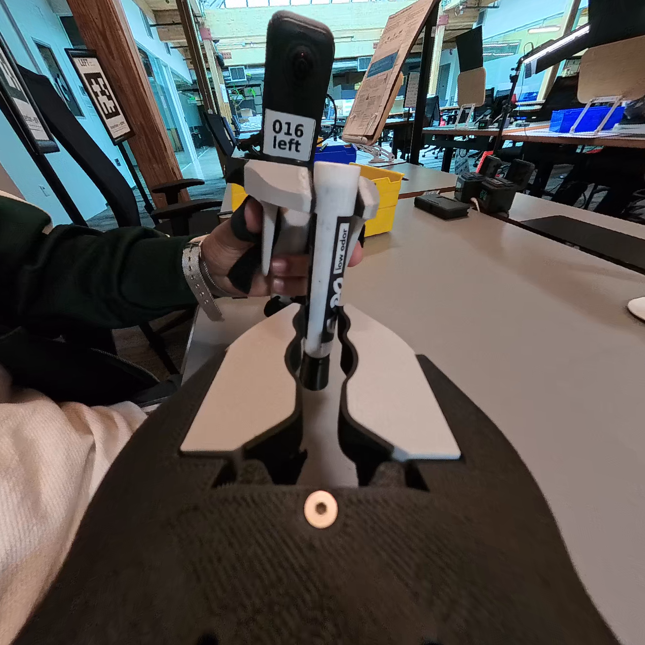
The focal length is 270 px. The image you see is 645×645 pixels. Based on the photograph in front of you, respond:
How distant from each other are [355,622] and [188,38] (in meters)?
6.553

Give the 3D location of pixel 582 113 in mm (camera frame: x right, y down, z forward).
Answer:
(1397, -1124, 1455)

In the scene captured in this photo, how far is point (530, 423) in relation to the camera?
0.679 ft

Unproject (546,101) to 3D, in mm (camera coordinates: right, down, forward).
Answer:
(2185, -2152, 2640)

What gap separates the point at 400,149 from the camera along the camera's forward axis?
13.941 ft

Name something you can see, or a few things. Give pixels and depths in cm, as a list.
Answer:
- marker (326, 265): 11.7 cm

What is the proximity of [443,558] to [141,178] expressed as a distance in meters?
6.567

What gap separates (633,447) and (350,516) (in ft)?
0.839

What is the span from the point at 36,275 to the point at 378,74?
131.7 centimetres

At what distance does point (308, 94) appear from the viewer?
0.194 meters

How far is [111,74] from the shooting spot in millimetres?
1272

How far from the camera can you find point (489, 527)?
2.04 inches

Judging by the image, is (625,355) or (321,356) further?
(625,355)

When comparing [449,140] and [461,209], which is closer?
[461,209]

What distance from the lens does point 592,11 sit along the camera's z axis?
4.115ft

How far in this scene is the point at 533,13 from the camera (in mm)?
4788

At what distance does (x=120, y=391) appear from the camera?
1.181 feet

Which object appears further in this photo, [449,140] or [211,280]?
[449,140]
